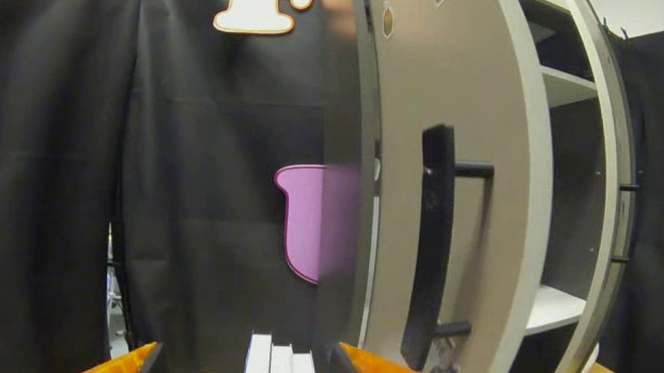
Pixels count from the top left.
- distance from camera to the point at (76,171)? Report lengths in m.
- Approximately 0.427 meters
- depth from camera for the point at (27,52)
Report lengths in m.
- Approximately 0.287 meters
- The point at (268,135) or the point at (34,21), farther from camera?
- The point at (268,135)
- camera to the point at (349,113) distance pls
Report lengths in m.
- Approximately 0.431 meters
